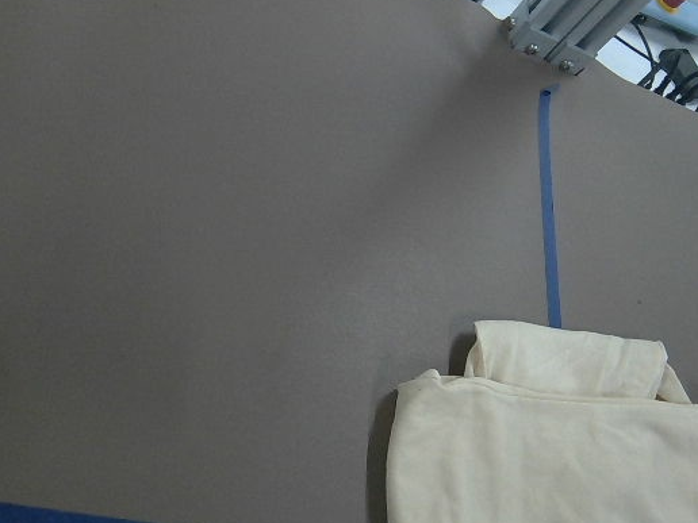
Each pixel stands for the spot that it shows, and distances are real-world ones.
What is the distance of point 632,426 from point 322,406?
19.6cm

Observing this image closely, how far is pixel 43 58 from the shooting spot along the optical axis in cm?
32.6

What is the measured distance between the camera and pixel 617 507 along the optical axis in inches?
13.67

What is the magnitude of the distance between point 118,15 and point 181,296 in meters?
0.171

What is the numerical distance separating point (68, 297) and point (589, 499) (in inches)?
11.37

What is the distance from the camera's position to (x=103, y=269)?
29.2cm

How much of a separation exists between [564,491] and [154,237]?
0.837 feet

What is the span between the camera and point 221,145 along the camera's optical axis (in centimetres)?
34.6

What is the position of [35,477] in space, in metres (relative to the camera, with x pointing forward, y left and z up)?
(0.245, 0.124, -0.086)

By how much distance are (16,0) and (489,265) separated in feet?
0.987

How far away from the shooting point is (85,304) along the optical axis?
0.281m

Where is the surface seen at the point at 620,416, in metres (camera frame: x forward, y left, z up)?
(0.373, -0.162, -0.093)

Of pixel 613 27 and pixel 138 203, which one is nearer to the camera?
pixel 138 203

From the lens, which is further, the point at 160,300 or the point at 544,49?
the point at 544,49

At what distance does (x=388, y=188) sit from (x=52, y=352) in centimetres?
20.6

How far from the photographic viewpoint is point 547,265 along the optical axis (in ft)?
1.339

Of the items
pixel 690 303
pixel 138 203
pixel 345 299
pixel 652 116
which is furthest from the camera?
pixel 652 116

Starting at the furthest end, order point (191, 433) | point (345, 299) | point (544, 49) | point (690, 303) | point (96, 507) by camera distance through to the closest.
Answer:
point (544, 49), point (690, 303), point (345, 299), point (191, 433), point (96, 507)

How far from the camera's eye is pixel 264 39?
392mm

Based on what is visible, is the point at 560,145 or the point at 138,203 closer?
the point at 138,203

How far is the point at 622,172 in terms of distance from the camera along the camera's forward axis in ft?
1.575

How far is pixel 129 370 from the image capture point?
277 millimetres

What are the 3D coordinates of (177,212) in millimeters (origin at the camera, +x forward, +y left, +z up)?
(319, 87, 25)
